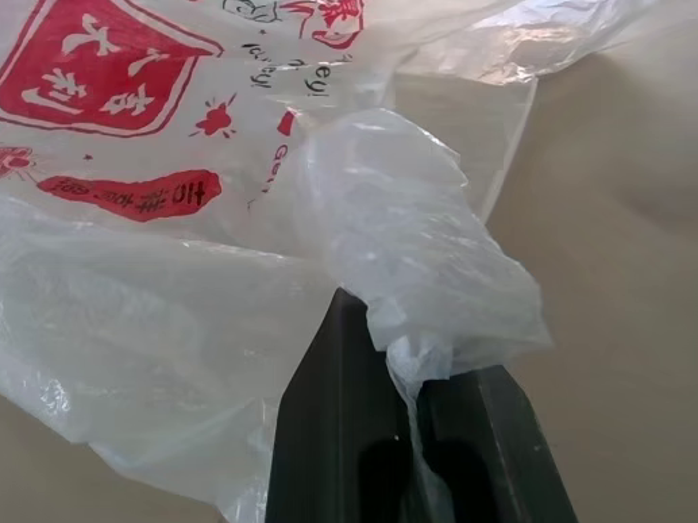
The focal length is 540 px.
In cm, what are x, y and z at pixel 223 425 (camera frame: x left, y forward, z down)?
(2.4, 10.0, 3.1)

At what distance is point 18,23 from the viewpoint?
213 millimetres

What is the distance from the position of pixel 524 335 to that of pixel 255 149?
0.124 m

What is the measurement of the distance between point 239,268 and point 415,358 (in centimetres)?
5.8

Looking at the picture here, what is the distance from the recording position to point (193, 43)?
21.2 cm

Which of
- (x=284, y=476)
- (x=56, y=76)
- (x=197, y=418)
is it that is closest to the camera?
(x=284, y=476)

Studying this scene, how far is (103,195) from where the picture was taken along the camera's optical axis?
166 millimetres

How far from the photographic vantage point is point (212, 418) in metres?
0.101

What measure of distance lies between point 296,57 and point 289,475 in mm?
183

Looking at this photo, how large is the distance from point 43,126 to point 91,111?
1.8 cm

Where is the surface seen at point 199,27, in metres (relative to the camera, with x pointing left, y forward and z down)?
(0.062, 0.217, -0.097)

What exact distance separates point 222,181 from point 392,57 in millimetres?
99

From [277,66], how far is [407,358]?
0.168 metres

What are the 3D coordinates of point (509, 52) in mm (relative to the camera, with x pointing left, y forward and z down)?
(-70, 233, -92)

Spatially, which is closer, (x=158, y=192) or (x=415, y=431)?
(x=415, y=431)

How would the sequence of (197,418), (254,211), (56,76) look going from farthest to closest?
1. (56,76)
2. (254,211)
3. (197,418)

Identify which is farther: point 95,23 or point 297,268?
point 95,23

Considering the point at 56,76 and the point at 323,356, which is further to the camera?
the point at 56,76

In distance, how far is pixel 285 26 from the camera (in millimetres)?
219

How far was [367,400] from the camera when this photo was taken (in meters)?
0.062

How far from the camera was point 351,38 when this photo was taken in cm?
22.1

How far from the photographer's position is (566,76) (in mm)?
232

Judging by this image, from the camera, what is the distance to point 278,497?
59mm
